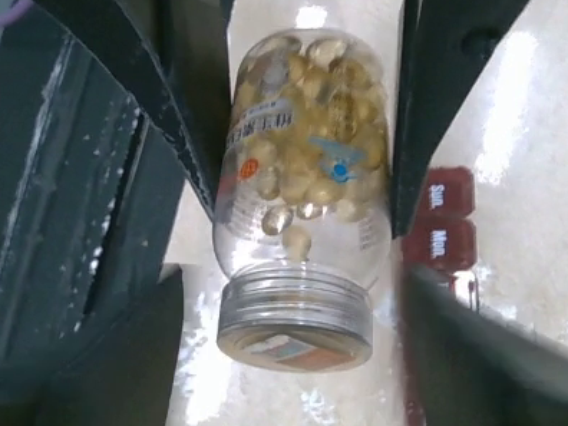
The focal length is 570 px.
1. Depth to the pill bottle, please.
14.3 centimetres
